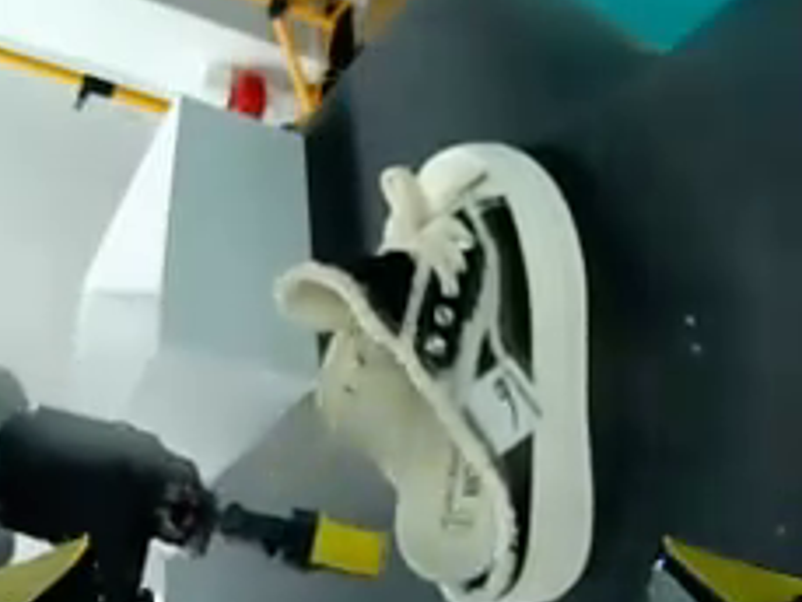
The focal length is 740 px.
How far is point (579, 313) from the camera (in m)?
0.372
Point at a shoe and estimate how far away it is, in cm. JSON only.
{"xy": [453, 376], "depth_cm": 33.9}
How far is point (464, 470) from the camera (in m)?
0.343
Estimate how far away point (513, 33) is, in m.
0.490
